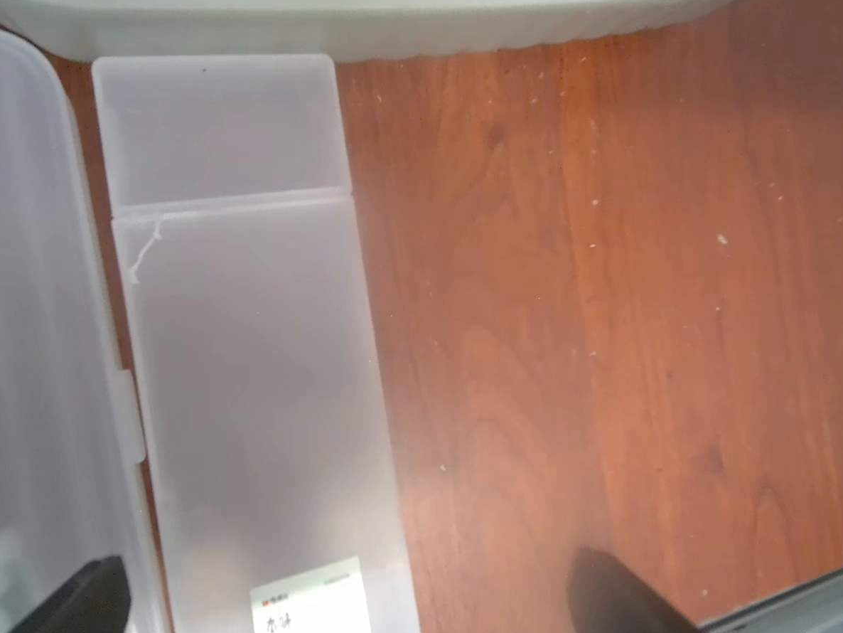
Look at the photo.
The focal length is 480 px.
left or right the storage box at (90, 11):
left
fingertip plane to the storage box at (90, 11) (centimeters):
4.9
